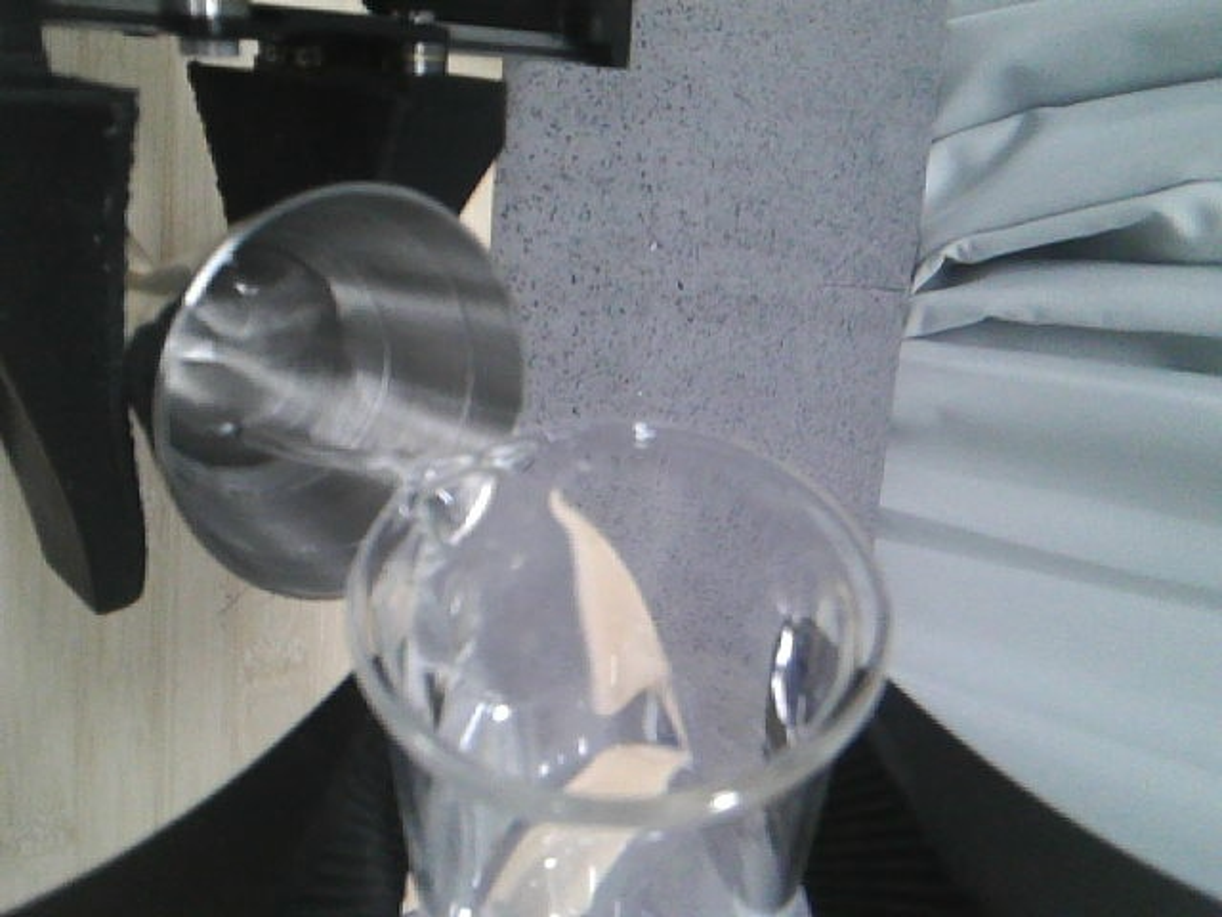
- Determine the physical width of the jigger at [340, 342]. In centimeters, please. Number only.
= 4.1
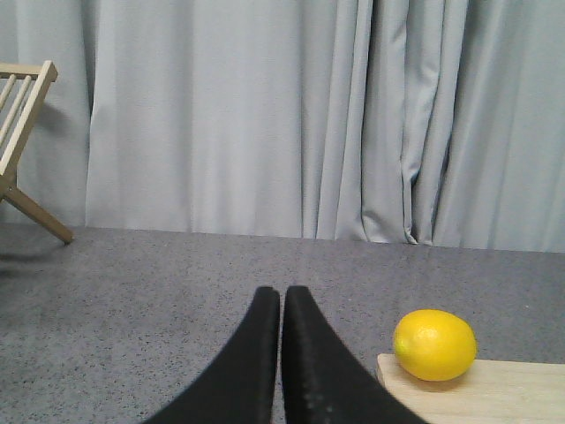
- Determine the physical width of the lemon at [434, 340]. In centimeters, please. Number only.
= 7.6
